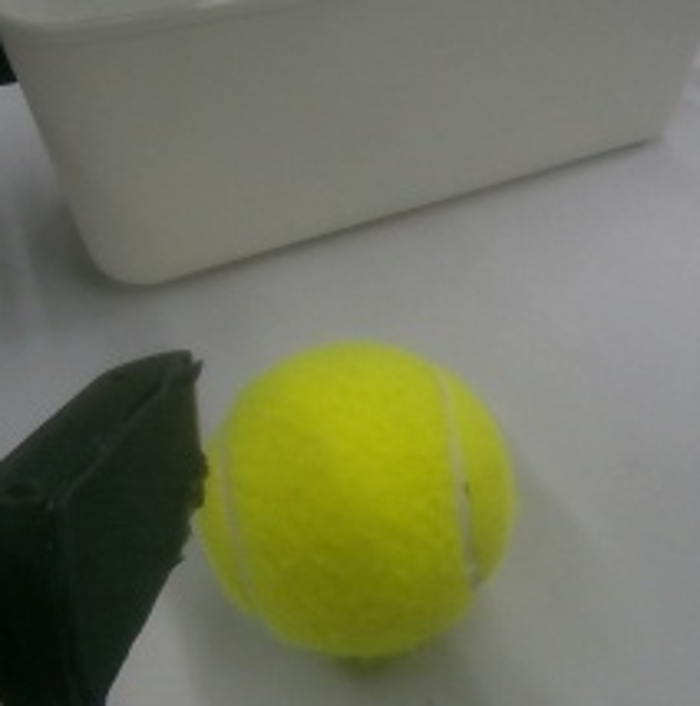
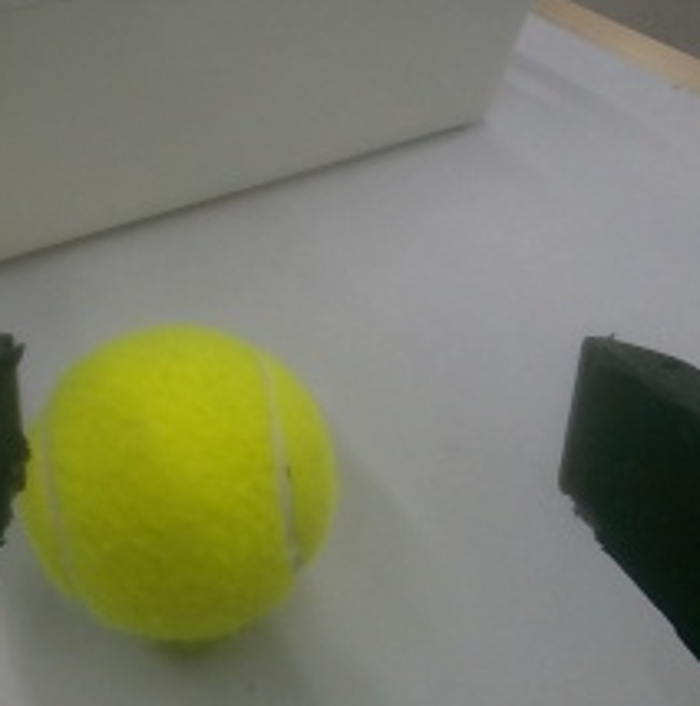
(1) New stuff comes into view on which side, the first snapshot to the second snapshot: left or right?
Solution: right
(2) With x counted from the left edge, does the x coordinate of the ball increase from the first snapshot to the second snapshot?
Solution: no
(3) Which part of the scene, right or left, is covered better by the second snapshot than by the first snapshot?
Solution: right
